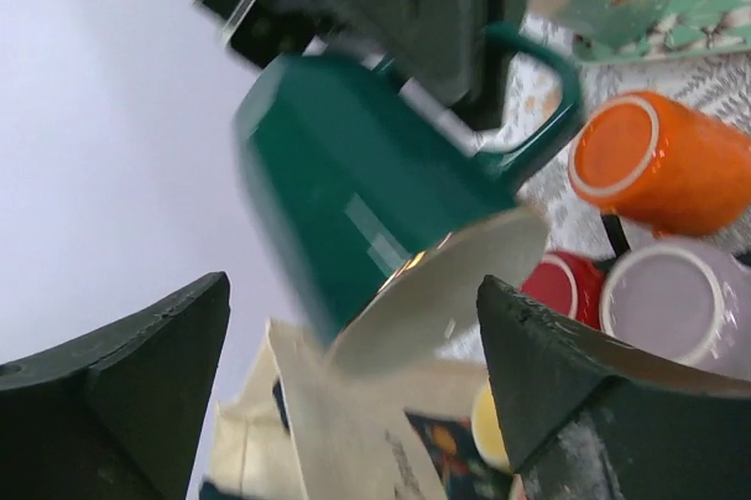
Question: For the part of the green tray at [705, 21] to be deleted by the crop, which half of the frame should be trimmed off, right or left?
Answer: right

Question: If the dark green mug at [389, 225] is going to bump into the red mug at [566, 282] by moving sideways, it has to move which way in the picture, left or right?
Answer: right

Question: To switch this shot from landscape to portrait, suppose you rotate it a quarter turn to the left, counterclockwise. Would the dark green mug at [389, 225] then sit below or above the red mug at [566, 282]?
Answer: below

